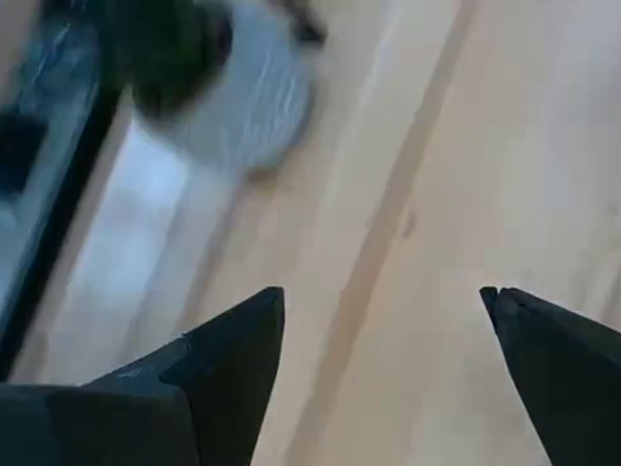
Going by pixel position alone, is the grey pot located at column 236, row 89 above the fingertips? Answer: Yes.
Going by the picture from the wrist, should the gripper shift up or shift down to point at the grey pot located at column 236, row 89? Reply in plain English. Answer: Nudge it up.
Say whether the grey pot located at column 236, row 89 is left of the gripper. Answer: yes
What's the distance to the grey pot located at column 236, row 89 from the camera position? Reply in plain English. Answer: 21.4 centimeters or so.
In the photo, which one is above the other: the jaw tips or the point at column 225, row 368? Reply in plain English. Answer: In the photo, the jaw tips are above the point at column 225, row 368.
